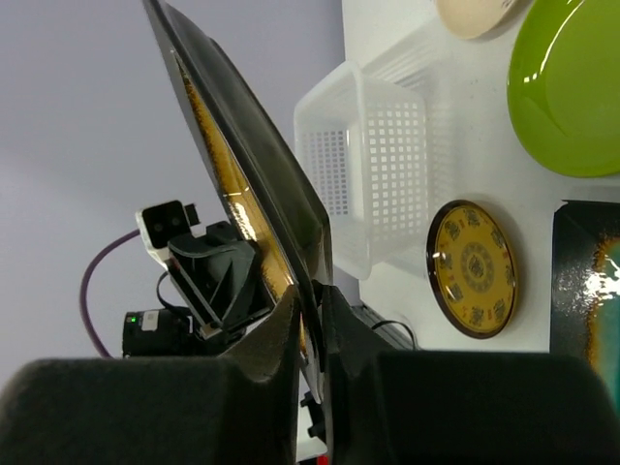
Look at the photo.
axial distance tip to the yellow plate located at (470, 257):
0.179 meters.
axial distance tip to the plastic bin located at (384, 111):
0.318 meters.
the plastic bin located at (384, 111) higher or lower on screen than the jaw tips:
Higher.
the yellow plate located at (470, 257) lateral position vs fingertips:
0.176 meters to the right.
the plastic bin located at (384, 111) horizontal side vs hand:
Right.
